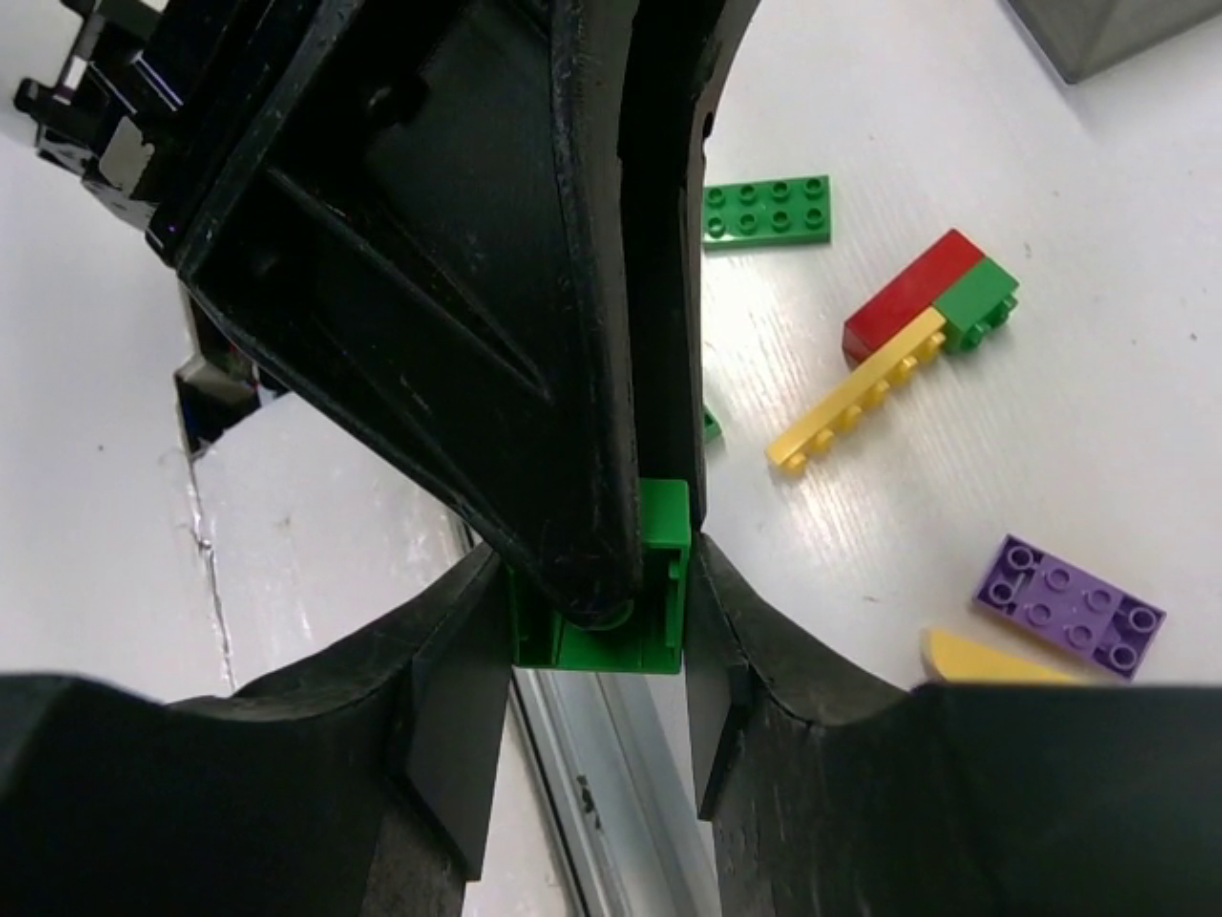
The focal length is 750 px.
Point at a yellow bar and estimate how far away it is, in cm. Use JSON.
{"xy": [923, 339], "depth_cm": 31.9}
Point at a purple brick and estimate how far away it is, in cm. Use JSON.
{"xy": [1054, 600], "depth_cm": 29.7}
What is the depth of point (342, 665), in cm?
8.1
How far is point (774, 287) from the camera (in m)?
0.372
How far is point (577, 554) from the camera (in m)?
0.111
